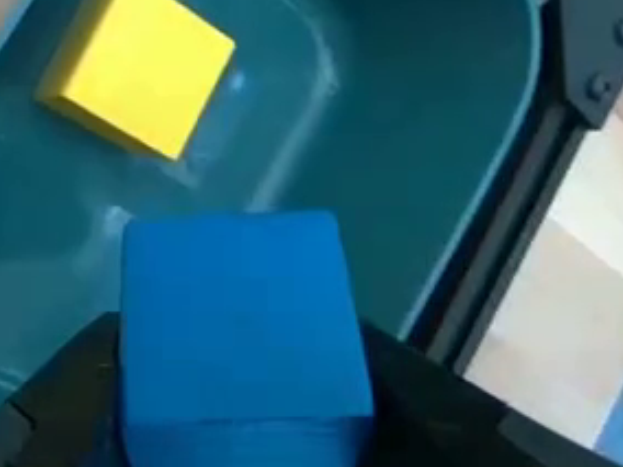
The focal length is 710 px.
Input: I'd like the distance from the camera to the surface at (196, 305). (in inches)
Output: 3.4 inches.
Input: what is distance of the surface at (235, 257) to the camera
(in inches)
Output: 3.6 inches.
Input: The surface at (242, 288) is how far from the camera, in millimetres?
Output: 89 millimetres.
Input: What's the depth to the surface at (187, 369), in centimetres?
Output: 8.3 centimetres.
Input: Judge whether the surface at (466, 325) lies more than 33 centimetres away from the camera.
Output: No.
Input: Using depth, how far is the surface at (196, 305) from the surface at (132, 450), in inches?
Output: 0.7 inches.
